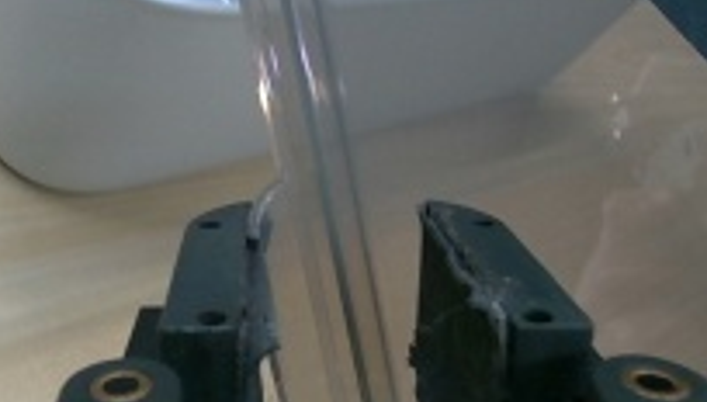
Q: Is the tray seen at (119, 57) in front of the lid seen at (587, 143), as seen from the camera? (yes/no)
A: yes
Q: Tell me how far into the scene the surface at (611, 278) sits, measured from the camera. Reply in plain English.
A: The camera depth at the surface at (611, 278) is 190 millimeters.
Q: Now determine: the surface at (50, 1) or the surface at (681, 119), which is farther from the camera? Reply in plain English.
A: In terms of distance to the camera, between the surface at (50, 1) and the surface at (681, 119) the larger belongs to the surface at (681, 119).
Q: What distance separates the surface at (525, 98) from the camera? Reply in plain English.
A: Relative to the camera, the surface at (525, 98) sits at a depth of 177 millimeters.
